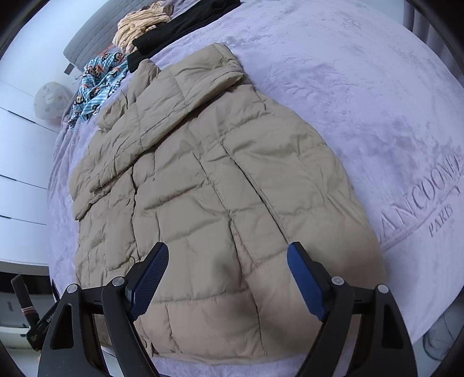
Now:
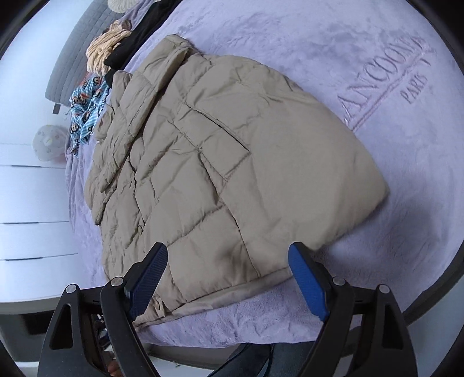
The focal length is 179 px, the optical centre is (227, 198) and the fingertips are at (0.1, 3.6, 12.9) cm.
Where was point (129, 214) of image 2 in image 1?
[122, 240]
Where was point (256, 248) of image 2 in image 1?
[271, 335]
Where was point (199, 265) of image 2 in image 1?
[208, 333]
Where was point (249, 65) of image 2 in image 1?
[314, 140]
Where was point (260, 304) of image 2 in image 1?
[255, 368]
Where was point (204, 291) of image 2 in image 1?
[207, 353]
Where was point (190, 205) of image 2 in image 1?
[207, 272]
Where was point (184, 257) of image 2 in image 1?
[191, 320]
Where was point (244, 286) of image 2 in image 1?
[248, 358]
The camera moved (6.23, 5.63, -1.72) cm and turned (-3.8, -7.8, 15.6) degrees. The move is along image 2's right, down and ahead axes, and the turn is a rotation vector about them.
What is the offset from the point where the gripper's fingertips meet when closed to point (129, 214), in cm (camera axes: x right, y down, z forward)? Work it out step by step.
Same point in image 1: (122, 240)
Lens distortion: large, but it mostly cancels out here
With the camera's turn undone = (122, 240) rotated by (3.8, 7.8, -15.6) degrees = (166, 247)
Parallax in x = 166 - 129 = 37 px
Pixels from centre = 166 - 227 = -61 px
Depth = (focal length * move right - pixels from centre * move ahead) / parallax = (179 * 6.23 - (-61) * (-1.72)) / 37 = (1115.17 - 104.92) / 37 = 1010.25 / 37 = 27.3 cm
Right of the camera ≈ -16.7 cm
Down from the camera ≈ 2.7 cm
Offset = (right, down, depth) - fingertips = (-16.7, 2.7, 27.3) - (0.1, 3.6, 12.9) = (-16.8, -0.9, 14.4) cm
Between the fingers? no
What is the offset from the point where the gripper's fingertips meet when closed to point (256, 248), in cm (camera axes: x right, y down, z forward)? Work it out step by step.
Same point in image 1: (271, 335)
Lens distortion: too large to triangulate
Depth ≈ 13.5 cm
Right of the camera ≈ 2.3 cm
Down from the camera ≈ 3.9 cm
Offset = (right, down, depth) - fingertips = (2.3, 3.9, 13.5) - (0.1, 3.6, 12.9) = (2.2, 0.3, 0.6) cm
Between the fingers? maybe
